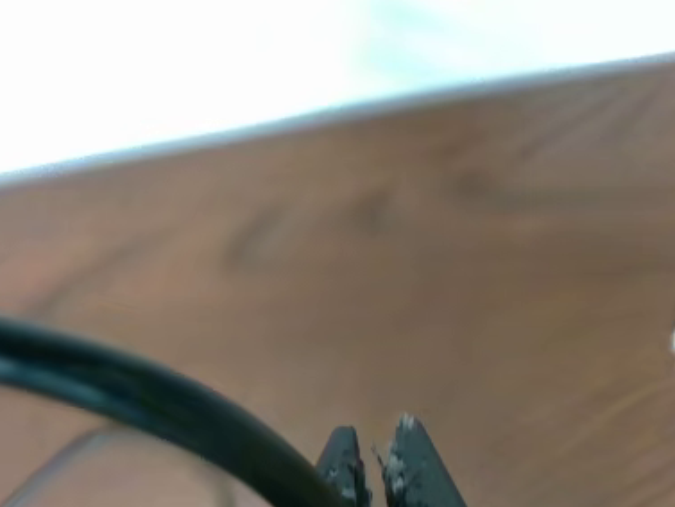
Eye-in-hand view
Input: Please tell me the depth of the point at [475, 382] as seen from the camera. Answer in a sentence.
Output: The range from the camera to the point at [475, 382] is 36.5cm.
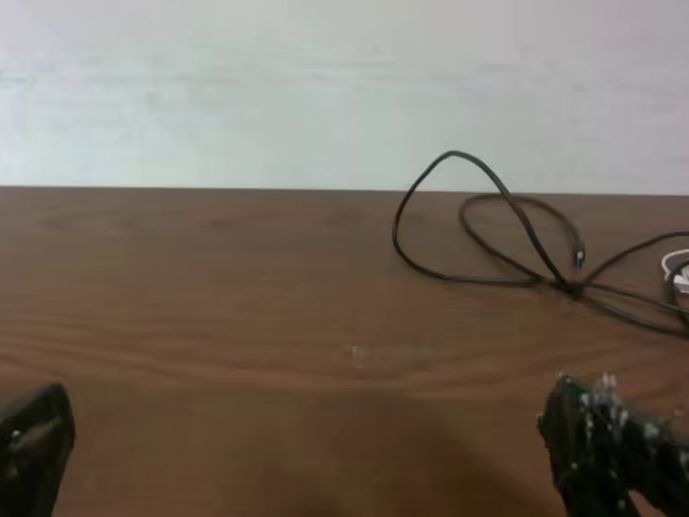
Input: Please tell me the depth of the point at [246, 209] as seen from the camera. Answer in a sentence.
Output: The range from the camera to the point at [246, 209] is 56.9cm.
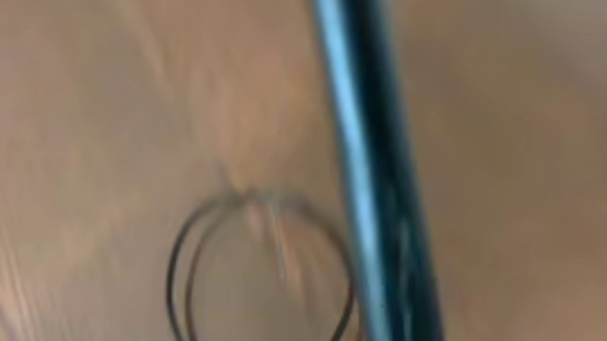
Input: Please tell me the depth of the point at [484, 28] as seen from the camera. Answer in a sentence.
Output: The range from the camera to the point at [484, 28] is 48.2cm.
